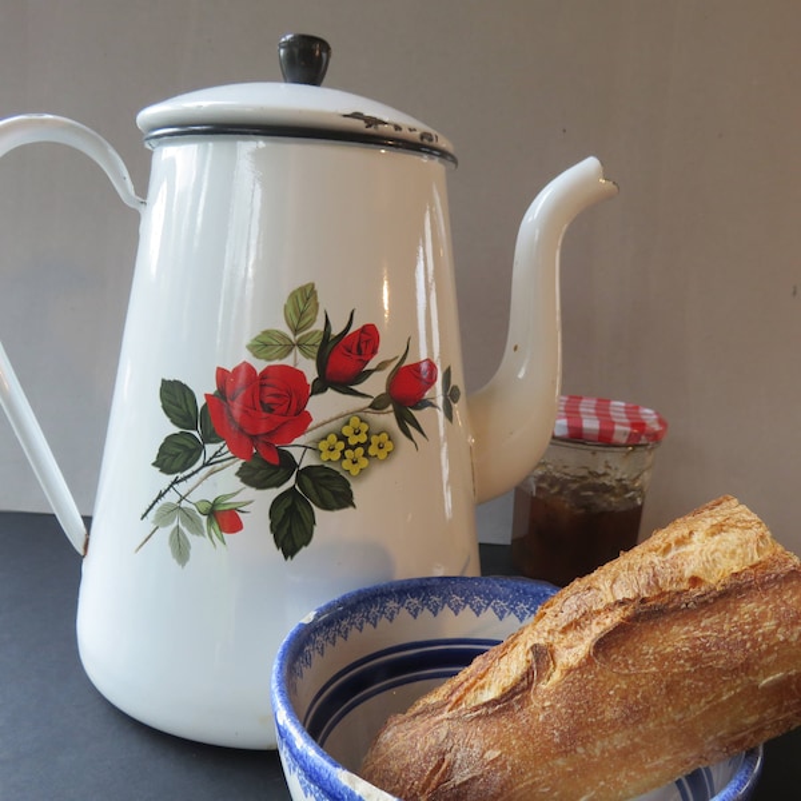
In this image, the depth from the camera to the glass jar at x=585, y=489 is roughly 59.2 cm.
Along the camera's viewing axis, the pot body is 42.2 cm out.
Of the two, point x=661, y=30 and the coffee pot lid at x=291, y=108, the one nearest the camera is the coffee pot lid at x=291, y=108.
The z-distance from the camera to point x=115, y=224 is 61.2 cm.
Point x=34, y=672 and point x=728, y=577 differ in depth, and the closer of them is point x=728, y=577.
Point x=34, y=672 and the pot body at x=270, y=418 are 16.9 cm apart.
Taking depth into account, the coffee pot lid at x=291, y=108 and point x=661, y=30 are 26.3 cm apart.
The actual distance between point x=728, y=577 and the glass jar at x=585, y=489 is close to 22.1 cm.
